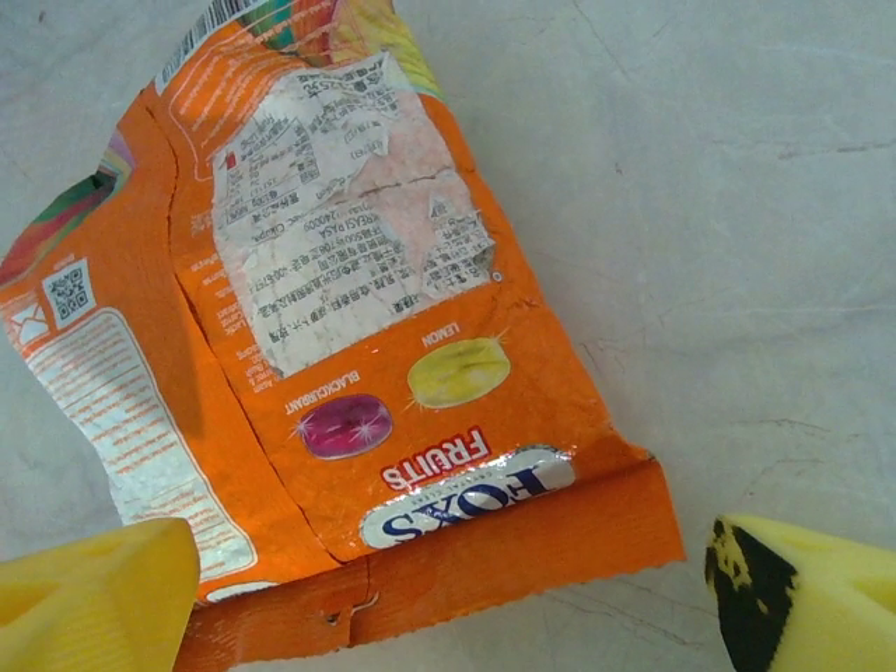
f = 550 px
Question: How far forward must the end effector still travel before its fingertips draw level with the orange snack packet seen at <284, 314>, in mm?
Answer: 24 mm ahead.

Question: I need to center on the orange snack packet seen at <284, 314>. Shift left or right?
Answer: Pretty sure it's left.

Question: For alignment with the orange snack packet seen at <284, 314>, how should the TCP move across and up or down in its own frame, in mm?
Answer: Go 30 mm to the left and 32 mm up.

